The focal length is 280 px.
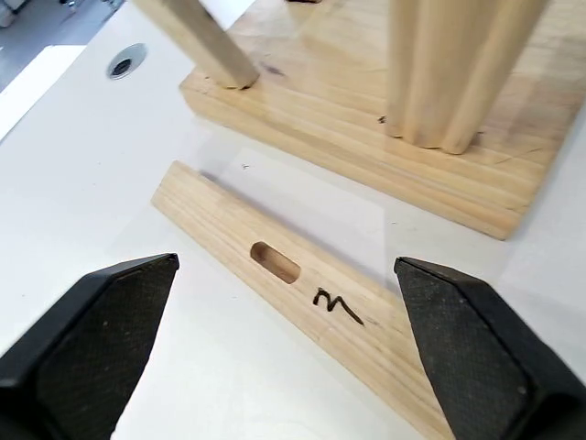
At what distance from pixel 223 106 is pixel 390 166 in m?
0.13

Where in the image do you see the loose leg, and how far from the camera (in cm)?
(312,283), 12.6 cm

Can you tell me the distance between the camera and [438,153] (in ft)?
0.42

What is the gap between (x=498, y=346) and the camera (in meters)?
0.05

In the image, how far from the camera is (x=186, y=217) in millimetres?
174

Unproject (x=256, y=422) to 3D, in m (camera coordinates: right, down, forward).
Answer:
(-0.017, 0.084, 0.130)

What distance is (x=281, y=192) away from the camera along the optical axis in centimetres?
18.1

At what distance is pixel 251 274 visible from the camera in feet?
0.46

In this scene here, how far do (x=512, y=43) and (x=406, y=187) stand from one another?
67mm

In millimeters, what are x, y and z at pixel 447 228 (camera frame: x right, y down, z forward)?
(77, -6, 138)

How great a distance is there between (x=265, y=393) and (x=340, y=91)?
0.17 meters

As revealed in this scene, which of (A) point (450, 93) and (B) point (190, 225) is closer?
(A) point (450, 93)

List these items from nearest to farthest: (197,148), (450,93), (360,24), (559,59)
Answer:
1. (450,93)
2. (559,59)
3. (360,24)
4. (197,148)

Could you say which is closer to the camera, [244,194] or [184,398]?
[184,398]

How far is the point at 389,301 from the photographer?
0.11 meters

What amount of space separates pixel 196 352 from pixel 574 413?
15.2cm

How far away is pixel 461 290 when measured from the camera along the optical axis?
6.5 cm

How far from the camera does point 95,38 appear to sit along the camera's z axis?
0.41 meters
